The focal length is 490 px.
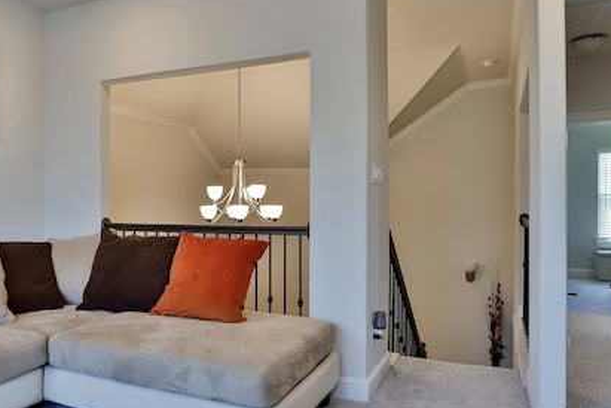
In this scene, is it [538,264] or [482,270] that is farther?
[482,270]

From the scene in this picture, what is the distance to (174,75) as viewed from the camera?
11.2 ft

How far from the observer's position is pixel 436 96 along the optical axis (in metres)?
5.58

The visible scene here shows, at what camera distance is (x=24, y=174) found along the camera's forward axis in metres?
3.53

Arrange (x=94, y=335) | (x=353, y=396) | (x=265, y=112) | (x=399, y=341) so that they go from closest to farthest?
1. (x=94, y=335)
2. (x=353, y=396)
3. (x=399, y=341)
4. (x=265, y=112)

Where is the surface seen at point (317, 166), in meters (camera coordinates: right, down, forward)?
(0.06, -0.22, 2.89)

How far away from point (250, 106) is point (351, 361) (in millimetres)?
3448

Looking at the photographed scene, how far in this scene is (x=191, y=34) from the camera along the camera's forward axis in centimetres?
325

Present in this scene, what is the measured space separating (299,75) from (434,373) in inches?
124

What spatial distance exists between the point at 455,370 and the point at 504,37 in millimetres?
2830

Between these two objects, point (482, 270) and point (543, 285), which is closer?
point (543, 285)

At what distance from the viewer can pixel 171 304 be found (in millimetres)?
2674

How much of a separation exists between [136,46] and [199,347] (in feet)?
7.55

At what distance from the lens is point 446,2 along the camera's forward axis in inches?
142

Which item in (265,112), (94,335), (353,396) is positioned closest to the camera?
(94,335)

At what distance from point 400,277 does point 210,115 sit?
116 inches

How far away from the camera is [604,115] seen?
5115mm

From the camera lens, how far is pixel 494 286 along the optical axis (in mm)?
5723

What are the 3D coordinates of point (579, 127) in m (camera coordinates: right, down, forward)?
(4.62, -1.30, 8.64)

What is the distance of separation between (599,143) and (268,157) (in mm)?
5903

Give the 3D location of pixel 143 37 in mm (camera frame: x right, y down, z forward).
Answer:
(-1157, -1180, 3396)

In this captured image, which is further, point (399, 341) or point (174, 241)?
point (399, 341)

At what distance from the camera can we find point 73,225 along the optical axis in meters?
3.59
